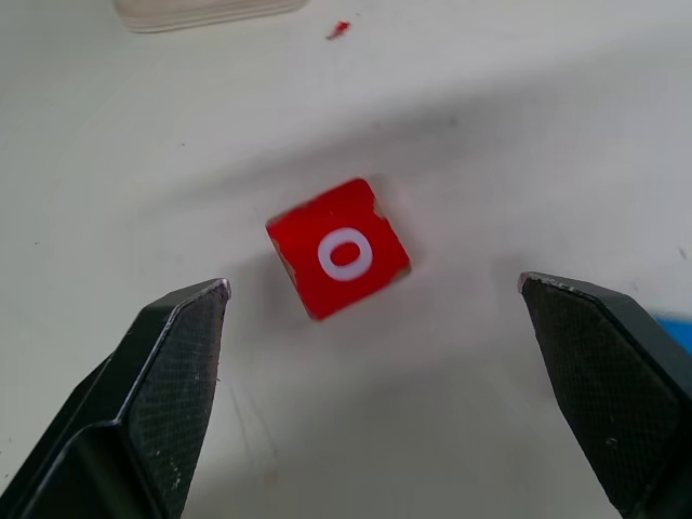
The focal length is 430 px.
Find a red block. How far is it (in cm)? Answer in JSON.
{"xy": [340, 249], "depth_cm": 12.2}
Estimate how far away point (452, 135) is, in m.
0.138
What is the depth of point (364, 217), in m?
0.125
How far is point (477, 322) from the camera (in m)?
0.121
